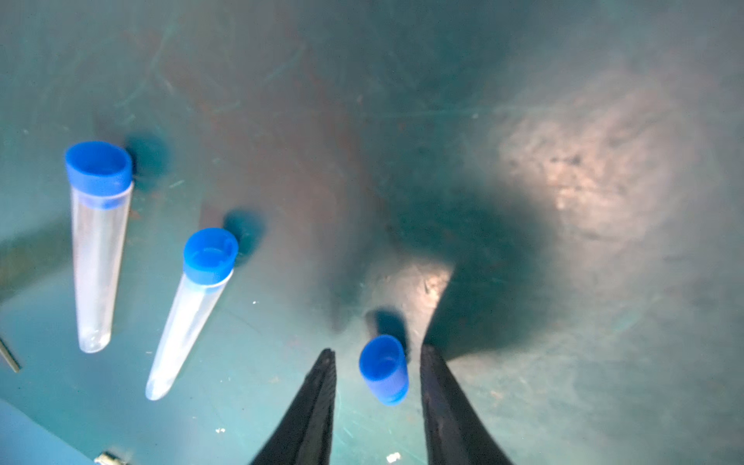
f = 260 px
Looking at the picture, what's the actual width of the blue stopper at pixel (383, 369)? Around 1.6 cm, I'd say.
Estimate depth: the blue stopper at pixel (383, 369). Its depth is about 8.9 cm.
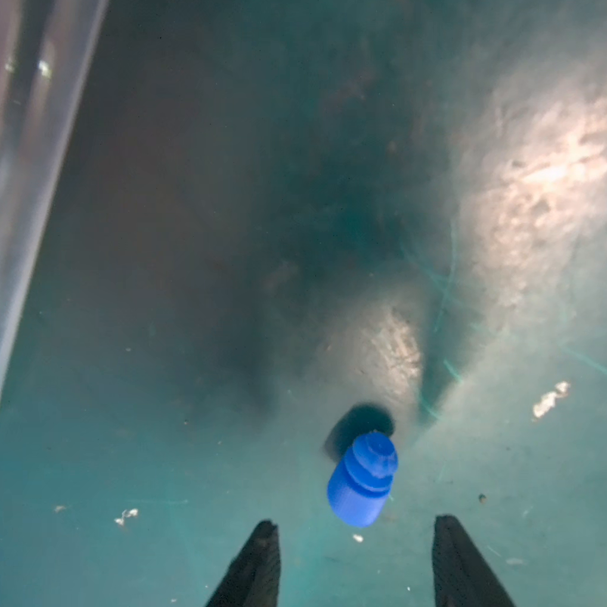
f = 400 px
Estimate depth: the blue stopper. Its depth is about 9.9 cm.
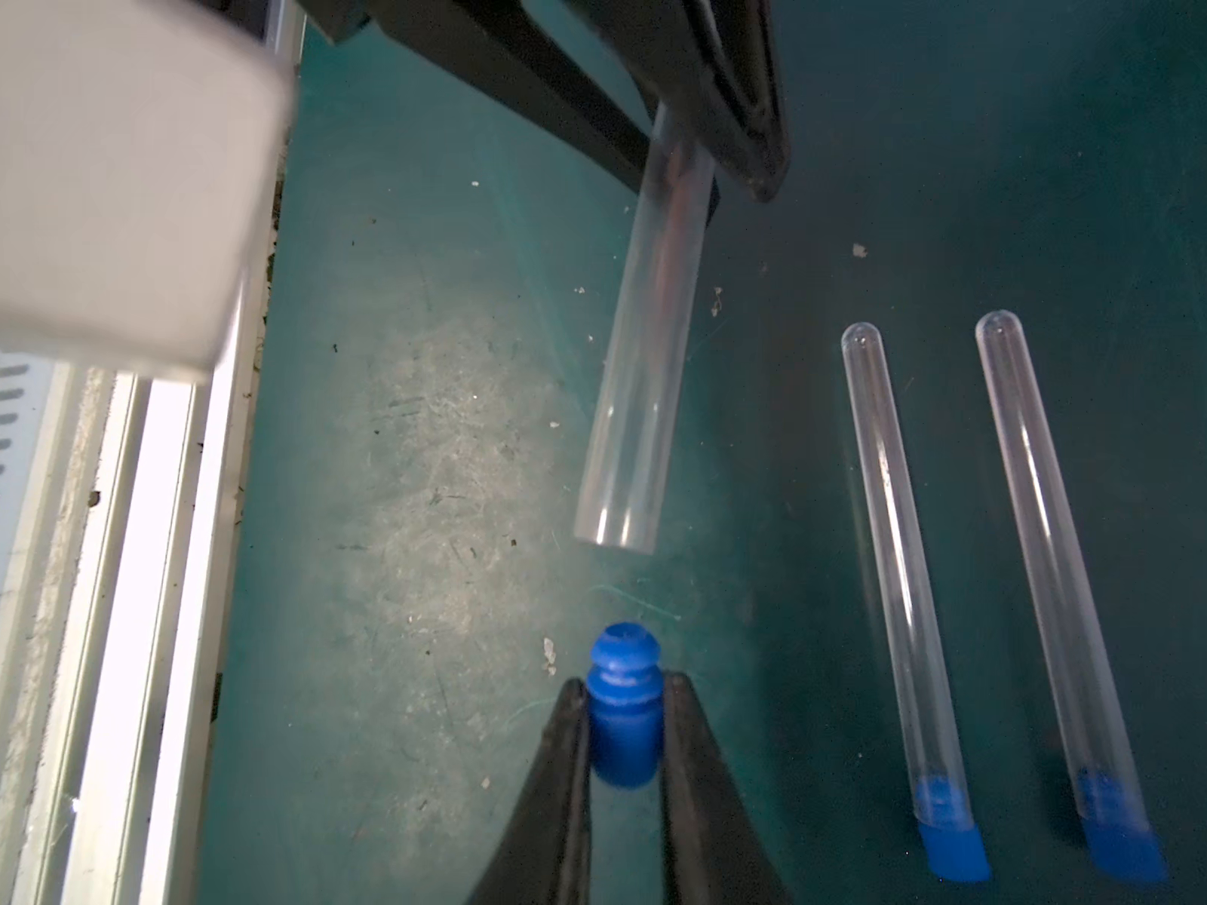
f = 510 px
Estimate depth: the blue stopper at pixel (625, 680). Its depth is about 8.6 cm.
